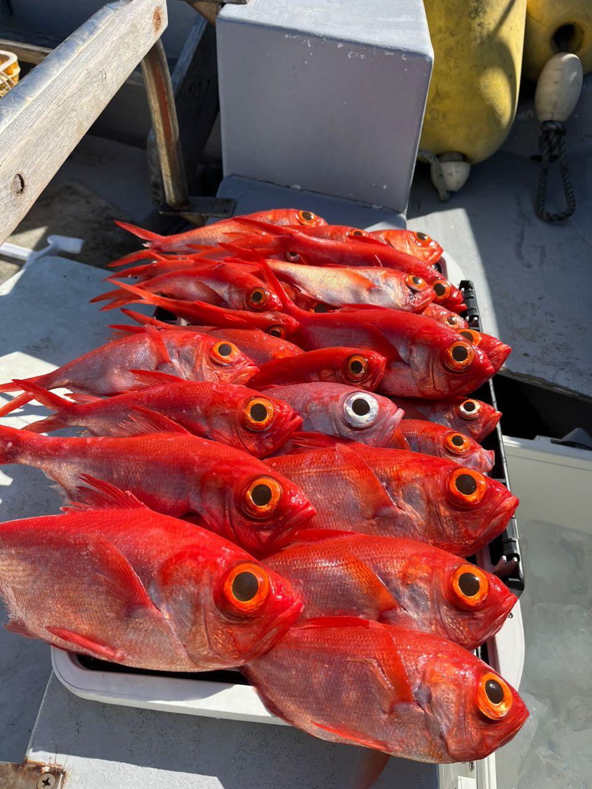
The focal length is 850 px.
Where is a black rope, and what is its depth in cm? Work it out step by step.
Position in the image: (560, 154)
Opposite edges: (552, 121), (555, 221)
Apparent span = √((555 - 552)² + (221 - 121)²) = 100 px
Physical span ≈ 21.7 cm
Depth = focal length · physical span / apparent span = 850 · 21.7 / 100 = 184.4 cm
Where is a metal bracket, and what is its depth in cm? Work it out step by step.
Position in the image: (201, 209)
Opposite edges: (158, 212), (235, 206)
Apparent span = √((235 - 158)² + (212 - 206)²) = 77 px
Physical span ≈ 13.4 cm
Depth = focal length · physical span / apparent span = 850 · 13.4 / 77 = 147.9 cm
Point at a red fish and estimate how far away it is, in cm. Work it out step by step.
Position in the image: (388, 690)
Opposite edges: (248, 662), (526, 719)
Apparent span = √((526 - 248)² + (719 - 662)²) = 284 px
Physical span ≈ 25.9 cm
Depth = focal length · physical span / apparent span = 850 · 25.9 / 284 = 77.5 cm
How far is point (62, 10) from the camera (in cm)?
197.6
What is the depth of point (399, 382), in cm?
101.7
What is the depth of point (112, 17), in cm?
109.2
